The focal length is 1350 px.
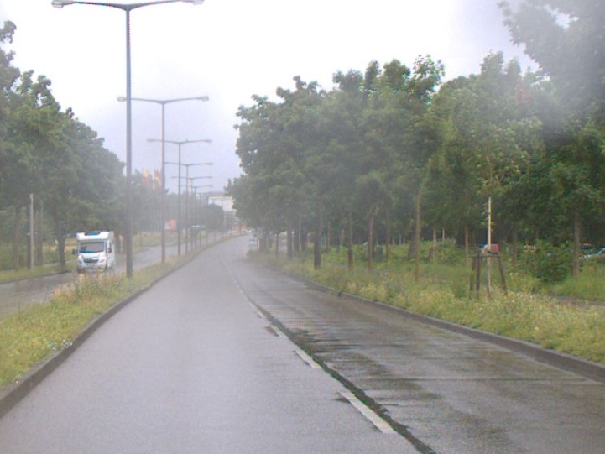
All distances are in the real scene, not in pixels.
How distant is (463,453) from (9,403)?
4088 mm

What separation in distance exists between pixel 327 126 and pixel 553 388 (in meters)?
35.3

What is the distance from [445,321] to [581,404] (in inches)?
395

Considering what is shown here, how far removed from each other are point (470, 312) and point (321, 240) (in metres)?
43.8

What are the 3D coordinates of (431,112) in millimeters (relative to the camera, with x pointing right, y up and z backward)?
(3683, 3122, -39396)

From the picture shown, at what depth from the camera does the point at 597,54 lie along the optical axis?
2031 centimetres

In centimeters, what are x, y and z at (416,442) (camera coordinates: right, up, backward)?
(90, -163, -1081)

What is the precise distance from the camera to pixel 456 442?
10.8 meters

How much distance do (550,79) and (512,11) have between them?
2.99ft

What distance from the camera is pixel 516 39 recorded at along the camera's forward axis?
55.6 feet

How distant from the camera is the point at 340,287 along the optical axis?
47477mm

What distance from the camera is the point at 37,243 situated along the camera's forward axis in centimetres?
1637

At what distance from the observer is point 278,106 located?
232ft

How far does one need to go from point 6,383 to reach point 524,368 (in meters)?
6.84

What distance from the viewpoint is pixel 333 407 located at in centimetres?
1281

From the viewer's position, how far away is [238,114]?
7026 centimetres

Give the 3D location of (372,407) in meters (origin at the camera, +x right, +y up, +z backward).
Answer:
(0.65, -1.62, -12.86)

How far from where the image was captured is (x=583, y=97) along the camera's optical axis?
20345 millimetres
